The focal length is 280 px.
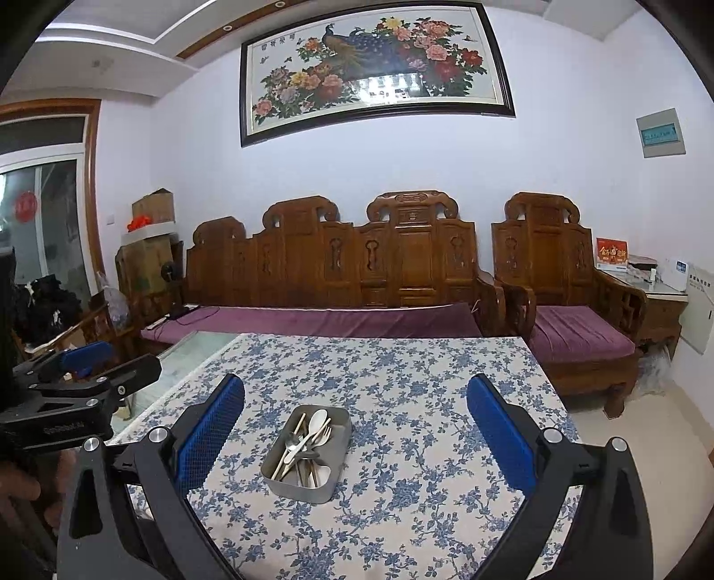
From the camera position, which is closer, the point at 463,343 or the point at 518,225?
the point at 463,343

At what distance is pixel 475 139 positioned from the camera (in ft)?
4.217

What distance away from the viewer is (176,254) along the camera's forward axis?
77.99 inches

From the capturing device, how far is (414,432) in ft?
1.689

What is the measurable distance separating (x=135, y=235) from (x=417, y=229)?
2.087m

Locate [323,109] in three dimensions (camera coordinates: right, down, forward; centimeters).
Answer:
(-20.1, -121.0, 142.3)

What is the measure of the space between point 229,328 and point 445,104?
181.1 centimetres

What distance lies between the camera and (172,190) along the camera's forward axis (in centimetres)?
188.8

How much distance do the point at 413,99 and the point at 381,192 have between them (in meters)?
0.641

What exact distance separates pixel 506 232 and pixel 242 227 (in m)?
1.720

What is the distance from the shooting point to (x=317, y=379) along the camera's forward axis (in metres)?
0.743

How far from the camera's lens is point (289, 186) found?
64.68 inches

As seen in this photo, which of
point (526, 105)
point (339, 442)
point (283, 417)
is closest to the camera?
point (339, 442)

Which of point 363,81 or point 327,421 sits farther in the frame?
point 363,81

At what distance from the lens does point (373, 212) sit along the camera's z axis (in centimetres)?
154.2

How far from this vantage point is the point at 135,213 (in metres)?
1.762

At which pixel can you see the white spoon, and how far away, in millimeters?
(318,420), 526 millimeters

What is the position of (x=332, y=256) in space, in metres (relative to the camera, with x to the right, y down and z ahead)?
(-0.138, -0.268, 1.632)

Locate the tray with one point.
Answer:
(284, 481)
